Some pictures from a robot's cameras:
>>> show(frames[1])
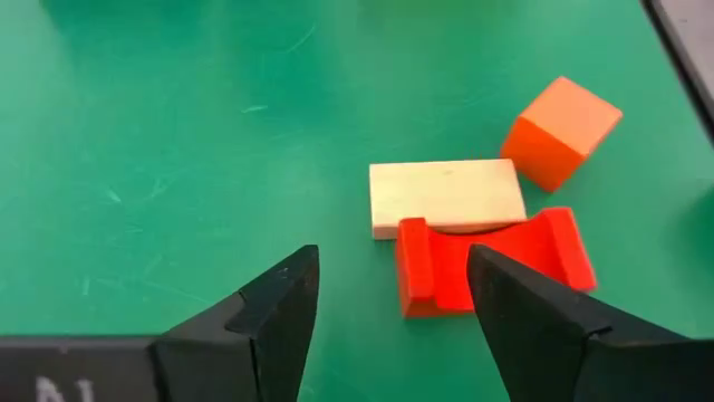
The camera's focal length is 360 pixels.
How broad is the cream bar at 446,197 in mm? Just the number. 29
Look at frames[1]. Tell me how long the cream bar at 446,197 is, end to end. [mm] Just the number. 59
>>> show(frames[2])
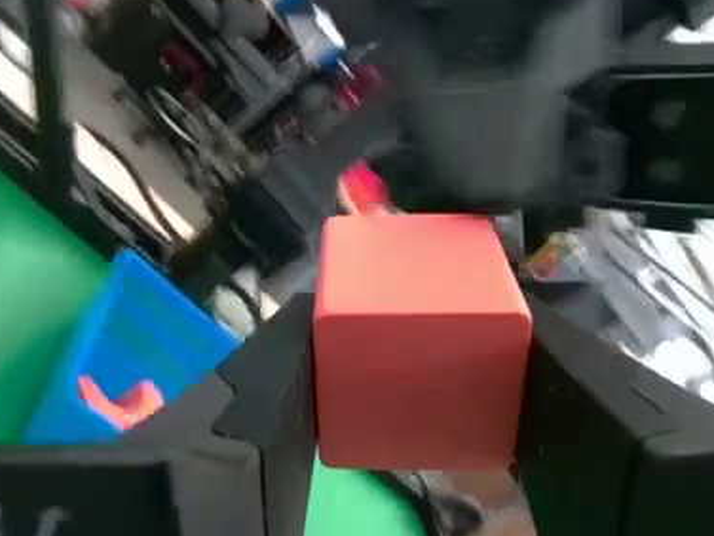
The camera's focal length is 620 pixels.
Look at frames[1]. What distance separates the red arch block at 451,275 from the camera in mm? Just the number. 131
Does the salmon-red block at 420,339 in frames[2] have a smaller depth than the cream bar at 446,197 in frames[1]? yes
